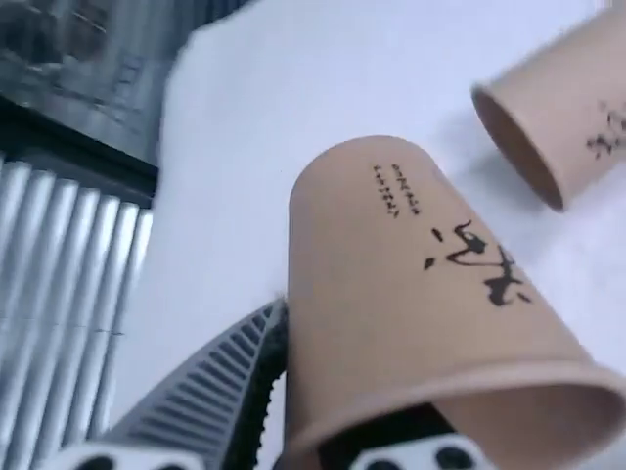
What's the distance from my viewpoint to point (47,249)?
47.1cm
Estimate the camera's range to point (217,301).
37.6cm
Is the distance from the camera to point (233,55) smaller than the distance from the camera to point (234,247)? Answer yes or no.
No
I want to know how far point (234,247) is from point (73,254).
22.4cm
